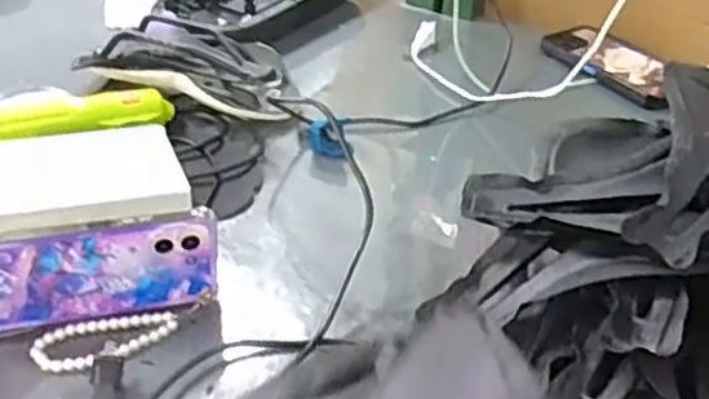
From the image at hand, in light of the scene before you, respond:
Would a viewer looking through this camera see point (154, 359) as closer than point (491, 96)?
Yes

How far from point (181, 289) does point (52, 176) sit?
0.392ft

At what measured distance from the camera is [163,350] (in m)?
0.560

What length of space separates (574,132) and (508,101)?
22.4 centimetres

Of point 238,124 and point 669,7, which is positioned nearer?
point 238,124

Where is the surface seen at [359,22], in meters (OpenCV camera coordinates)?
(0.006, -0.224, 1.030)

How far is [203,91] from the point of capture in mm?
776

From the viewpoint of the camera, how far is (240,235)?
0.652 meters

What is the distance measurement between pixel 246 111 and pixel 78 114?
15.3 centimetres

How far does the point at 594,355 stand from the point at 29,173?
40.0cm

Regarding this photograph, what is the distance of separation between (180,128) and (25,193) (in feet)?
0.838

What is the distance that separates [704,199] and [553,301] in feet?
0.409

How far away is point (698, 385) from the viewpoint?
0.528 meters

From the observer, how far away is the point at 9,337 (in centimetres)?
55.5

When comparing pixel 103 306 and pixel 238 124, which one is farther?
pixel 238 124

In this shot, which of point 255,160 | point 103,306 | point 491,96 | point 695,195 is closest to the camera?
point 695,195

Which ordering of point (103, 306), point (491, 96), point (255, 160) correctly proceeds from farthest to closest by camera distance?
point (491, 96)
point (255, 160)
point (103, 306)

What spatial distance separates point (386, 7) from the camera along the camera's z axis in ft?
3.449

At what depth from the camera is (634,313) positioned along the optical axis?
1.768 ft

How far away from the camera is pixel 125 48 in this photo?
2.599 feet

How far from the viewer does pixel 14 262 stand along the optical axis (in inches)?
20.78

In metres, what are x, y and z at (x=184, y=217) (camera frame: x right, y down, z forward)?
(-0.115, 0.012, 0.550)

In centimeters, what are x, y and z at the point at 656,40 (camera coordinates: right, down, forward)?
(34.1, -18.0, 93.6)
